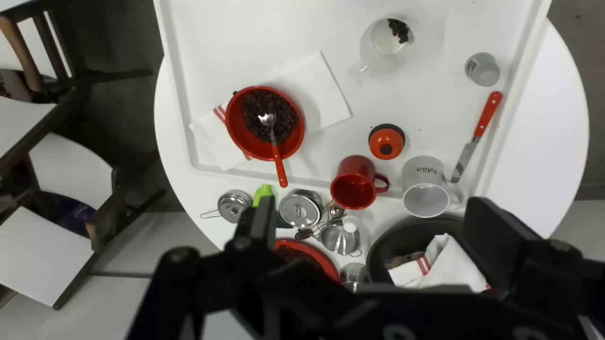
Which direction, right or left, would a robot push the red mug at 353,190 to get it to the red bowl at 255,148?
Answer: left
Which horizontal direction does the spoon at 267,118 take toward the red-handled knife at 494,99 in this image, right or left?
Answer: right
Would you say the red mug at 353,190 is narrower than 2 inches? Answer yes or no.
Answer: no
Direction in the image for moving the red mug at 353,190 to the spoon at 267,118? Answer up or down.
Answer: up
